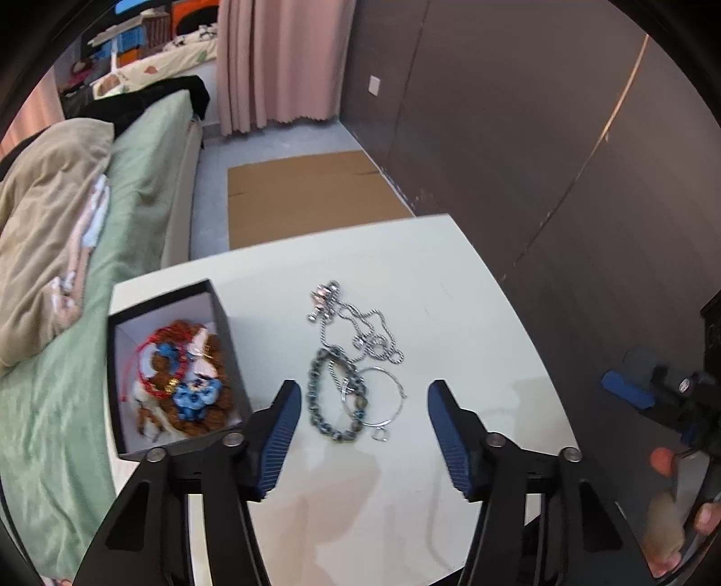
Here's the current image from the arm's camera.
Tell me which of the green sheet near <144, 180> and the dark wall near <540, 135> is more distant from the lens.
The dark wall, by depth.
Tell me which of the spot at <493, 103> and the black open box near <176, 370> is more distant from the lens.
The spot at <493, 103>, by depth.
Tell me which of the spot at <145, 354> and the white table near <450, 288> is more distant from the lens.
The white table near <450, 288>, by depth.
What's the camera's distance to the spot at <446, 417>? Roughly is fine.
It's roughly 9 cm from the lens.
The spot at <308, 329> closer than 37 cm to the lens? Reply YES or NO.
YES.
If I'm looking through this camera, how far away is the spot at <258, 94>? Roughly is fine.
It's roughly 102 cm from the lens.
